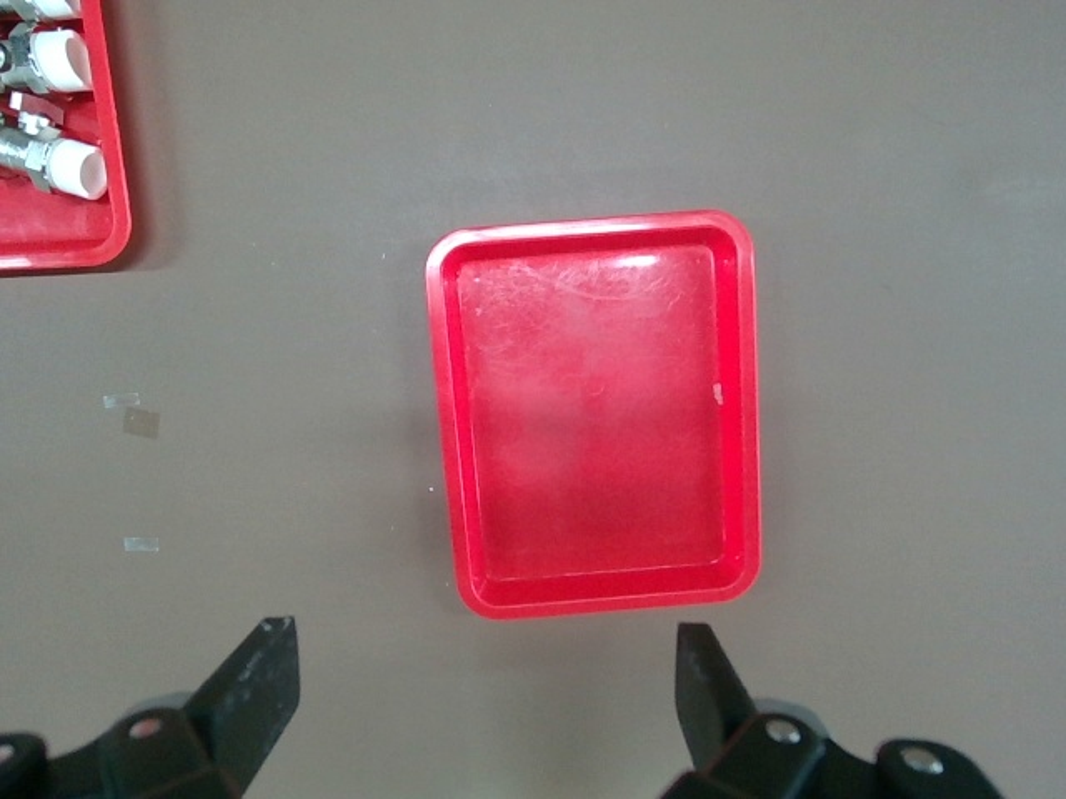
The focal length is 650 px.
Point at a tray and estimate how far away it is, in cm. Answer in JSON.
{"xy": [593, 340], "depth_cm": 55.1}
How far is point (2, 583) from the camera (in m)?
0.578
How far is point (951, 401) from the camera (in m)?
0.566
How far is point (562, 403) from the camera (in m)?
0.560
